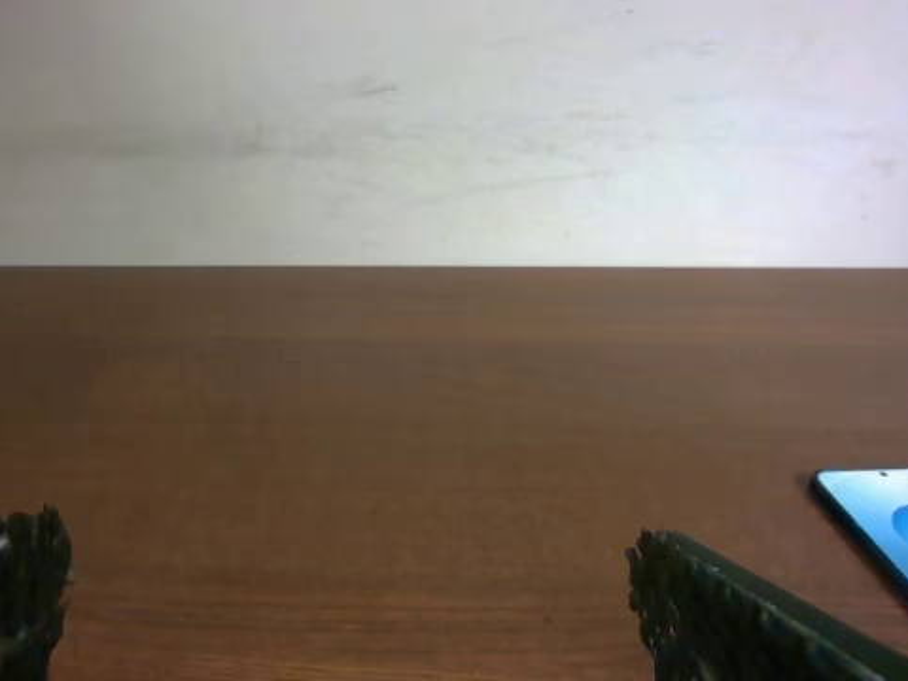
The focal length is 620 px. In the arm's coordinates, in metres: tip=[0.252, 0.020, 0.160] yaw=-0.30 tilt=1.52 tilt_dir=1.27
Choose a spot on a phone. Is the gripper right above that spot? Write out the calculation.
Phone: pixel (897, 504)
Spot straight below the gripper: below the image
Gap right in the image ≈ 0.273 m
Gap up in the image ≈ 0.171 m
Image right, in the arm's axes = (cos(yaw), sin(yaw)) = (cos(-0.30), sin(-0.30)) = (0.955, -0.296)
Image up, in the arm's axes = (-sin(yaw), cos(yaw)) = (0.296, 0.955)
Move = gap right × image right + gap up × image up = 0.273 × (0.955, -0.296) + 0.171 × (0.296, 0.955) = (0.311, 0.082) m
Target = tip + move = (0.252, 0.020) + (0.311, 0.082) = (0.563, 0.102) m
Distance to move = √(0.311² + 0.082²) = 0.322 m
Lined up (within 0.02 m)? 0.322 ≥ 0.02, so no
